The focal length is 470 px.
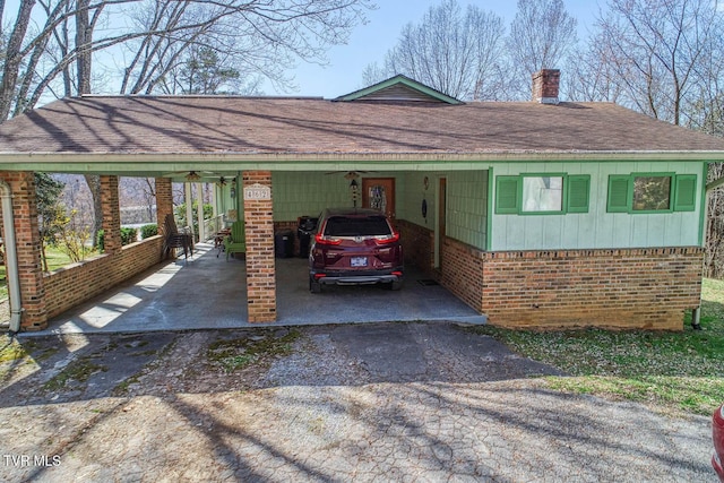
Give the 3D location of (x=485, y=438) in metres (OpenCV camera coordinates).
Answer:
(1.05, 1.68, 4.01)

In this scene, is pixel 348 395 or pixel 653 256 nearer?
pixel 348 395

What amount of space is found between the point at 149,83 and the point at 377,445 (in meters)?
22.2

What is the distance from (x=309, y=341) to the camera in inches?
255

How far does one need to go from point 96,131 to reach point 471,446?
22.9 feet

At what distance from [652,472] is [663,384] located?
2.16 meters

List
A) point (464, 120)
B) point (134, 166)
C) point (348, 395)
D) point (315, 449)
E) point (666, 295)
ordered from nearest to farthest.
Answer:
1. point (315, 449)
2. point (348, 395)
3. point (134, 166)
4. point (666, 295)
5. point (464, 120)

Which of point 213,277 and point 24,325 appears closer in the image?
point 24,325

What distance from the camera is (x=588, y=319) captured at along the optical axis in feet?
25.1

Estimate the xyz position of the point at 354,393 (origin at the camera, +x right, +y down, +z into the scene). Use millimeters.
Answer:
(-76, 1577, 4895)

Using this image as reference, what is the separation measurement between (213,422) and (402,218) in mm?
9935

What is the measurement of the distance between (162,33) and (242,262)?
876 cm

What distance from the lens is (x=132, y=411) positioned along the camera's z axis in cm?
450

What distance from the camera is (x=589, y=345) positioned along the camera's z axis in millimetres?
6734

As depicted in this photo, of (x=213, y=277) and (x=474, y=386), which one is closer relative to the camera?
(x=474, y=386)

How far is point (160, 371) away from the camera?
543 centimetres

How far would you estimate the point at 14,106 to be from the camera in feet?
53.7

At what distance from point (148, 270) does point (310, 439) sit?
8936 mm

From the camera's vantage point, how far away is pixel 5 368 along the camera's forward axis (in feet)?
18.2

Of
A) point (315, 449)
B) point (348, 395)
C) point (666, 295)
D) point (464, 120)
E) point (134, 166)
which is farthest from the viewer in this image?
point (464, 120)

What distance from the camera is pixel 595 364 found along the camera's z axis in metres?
5.93

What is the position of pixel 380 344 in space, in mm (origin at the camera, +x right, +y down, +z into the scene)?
(251, 1383, 6320)

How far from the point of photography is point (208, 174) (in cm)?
1230
